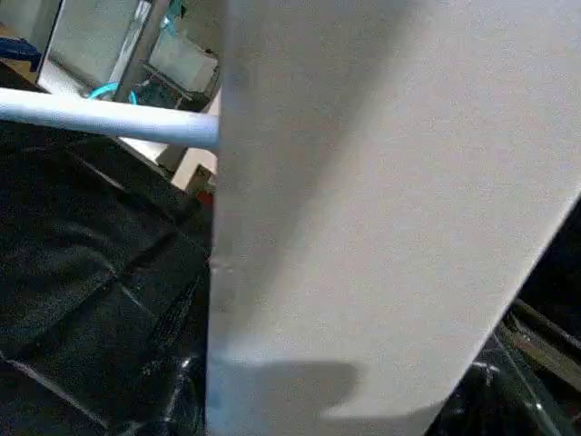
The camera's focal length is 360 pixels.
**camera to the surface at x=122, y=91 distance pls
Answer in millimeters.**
It's about 1644 mm away.

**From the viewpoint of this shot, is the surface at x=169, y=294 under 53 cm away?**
yes

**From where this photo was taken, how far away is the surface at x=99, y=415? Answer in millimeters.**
About 250 mm from the camera.

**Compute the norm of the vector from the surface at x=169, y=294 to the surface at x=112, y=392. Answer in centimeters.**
Around 12.2 cm.

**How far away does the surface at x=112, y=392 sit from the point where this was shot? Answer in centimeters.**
About 26.6 cm from the camera.

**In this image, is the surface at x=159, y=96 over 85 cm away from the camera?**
yes

